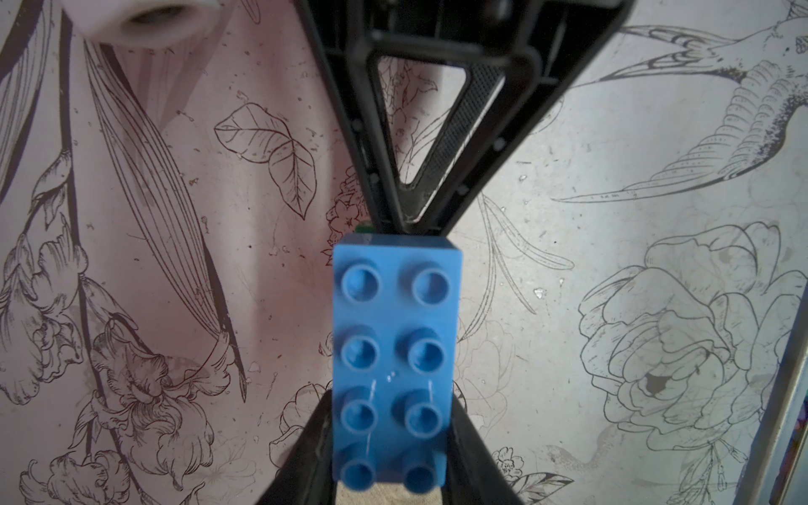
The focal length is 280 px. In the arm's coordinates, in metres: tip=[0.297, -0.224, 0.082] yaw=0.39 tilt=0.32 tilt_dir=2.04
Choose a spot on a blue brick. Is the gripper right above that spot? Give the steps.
Blue brick: at (396, 363)
Where the gripper would land: (391, 408)
Error right in the picture ≈ 0.002 m
Error up in the picture ≈ 0.023 m
Picture right, in the arm's axes = (cos(yaw), sin(yaw)) = (cos(0.39), sin(0.39)) = (0.925, 0.380)
Picture up, in the arm's axes = (-sin(yaw), cos(yaw)) = (-0.380, 0.925)
Move = error right * picture right + error up * picture up = 0.002 * (0.925, 0.380) + 0.023 * (-0.380, 0.925) = (-0.007, 0.022) m
New position = tip + move = (0.297, -0.224) + (-0.007, 0.022) = (0.290, -0.202) m
Length of the move = sqrt((-0.007)^2 + 0.022^2) = 0.023 m
Lined up (within 0.02 m)? 0.023 >= 0.02, so no
